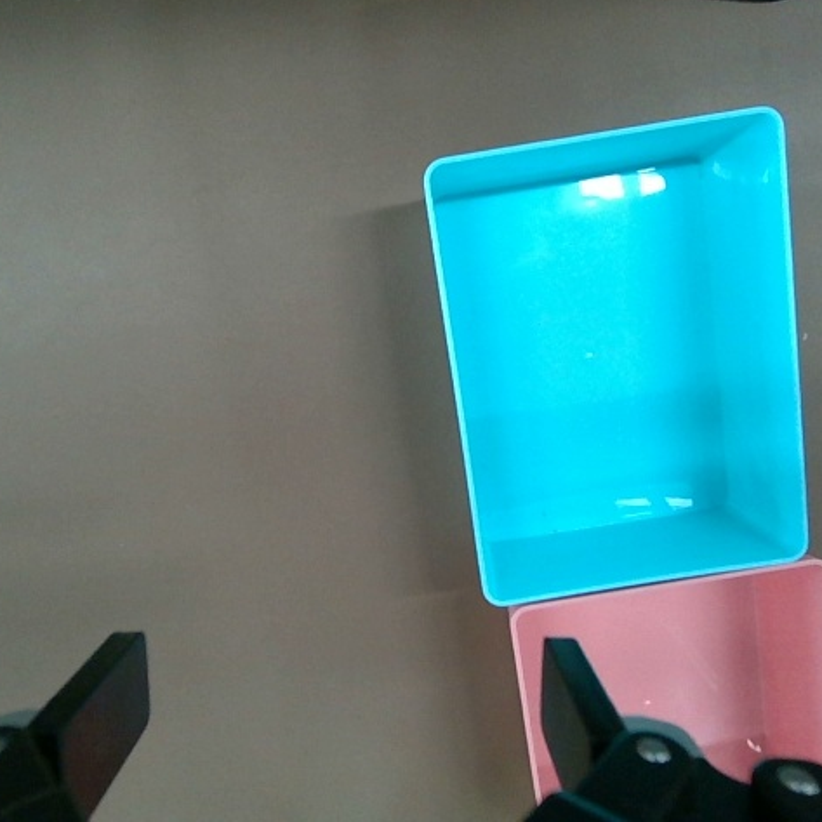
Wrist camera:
Turning the camera which way, right or left, would fail to move the blue bin at (x=617, y=265) toward the centre of the frame?
=> left
To hold on to the part of the pink bin at (x=729, y=657) with a single half-width crop, which side should I cut away, left or right?
=> left
Splitting the photo down the middle, which half would be wrong to throw away if the blue bin at (x=617, y=265) is needed, right or left?
=> right
